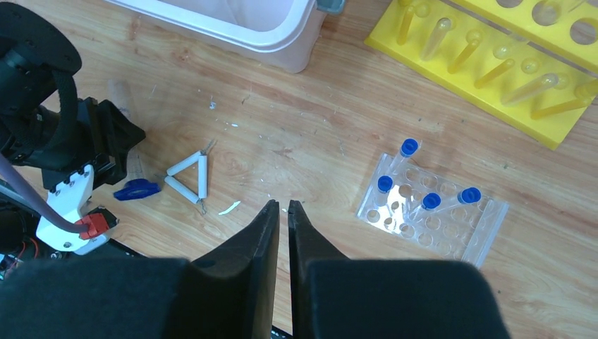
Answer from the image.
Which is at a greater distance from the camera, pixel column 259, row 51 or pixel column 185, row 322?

Pixel column 259, row 51

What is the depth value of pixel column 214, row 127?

0.397 metres

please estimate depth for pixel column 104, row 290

0.032 metres

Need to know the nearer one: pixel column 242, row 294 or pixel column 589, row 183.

Pixel column 242, row 294

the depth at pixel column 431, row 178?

0.340 metres

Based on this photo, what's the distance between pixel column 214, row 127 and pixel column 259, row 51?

0.178 metres

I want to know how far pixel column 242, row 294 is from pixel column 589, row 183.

0.402 metres

